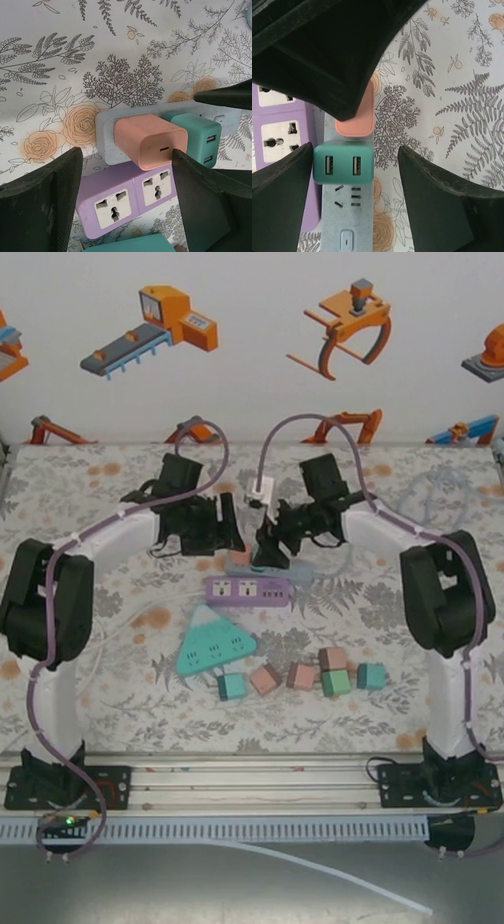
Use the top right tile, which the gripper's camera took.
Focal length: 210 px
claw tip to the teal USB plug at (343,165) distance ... 1.7 centimeters
